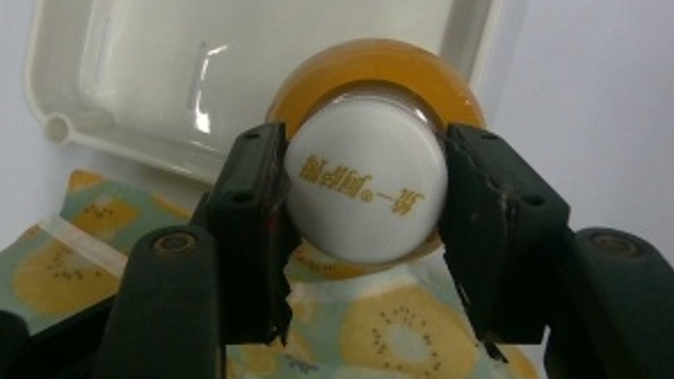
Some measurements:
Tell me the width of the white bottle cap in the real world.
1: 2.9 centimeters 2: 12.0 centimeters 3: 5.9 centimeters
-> 1
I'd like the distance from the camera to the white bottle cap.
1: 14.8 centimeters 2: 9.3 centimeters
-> 2
